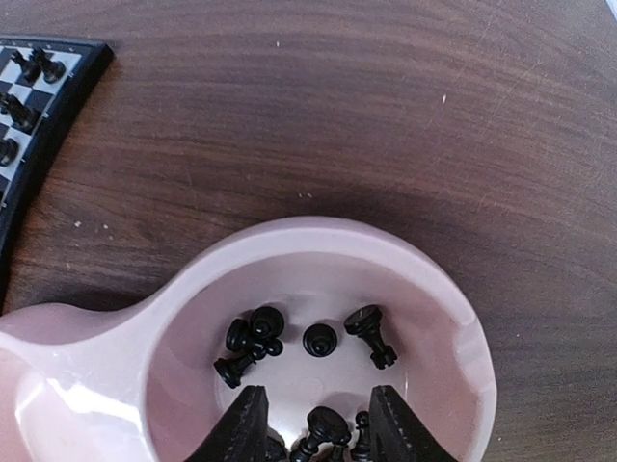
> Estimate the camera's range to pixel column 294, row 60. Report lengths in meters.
0.178
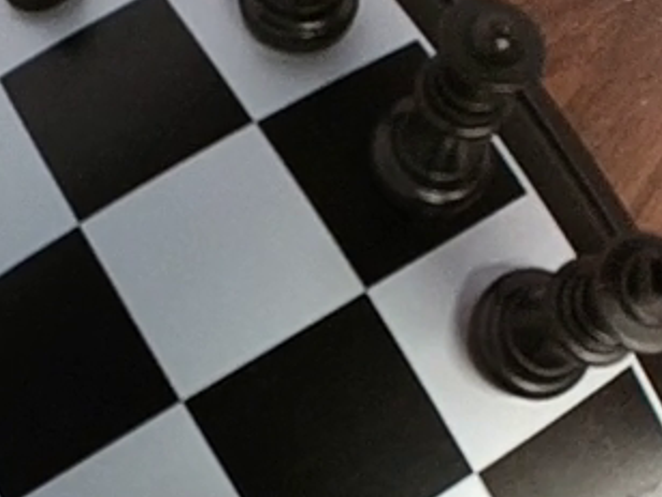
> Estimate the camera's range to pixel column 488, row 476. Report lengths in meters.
0.103
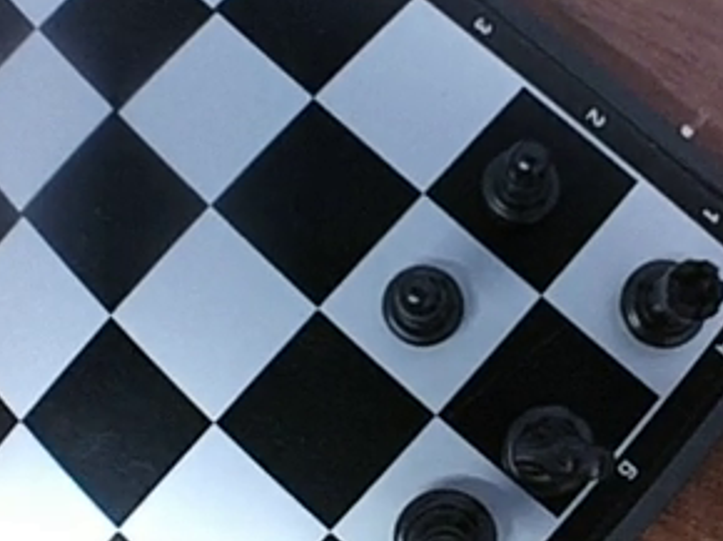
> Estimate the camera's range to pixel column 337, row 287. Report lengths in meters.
0.170
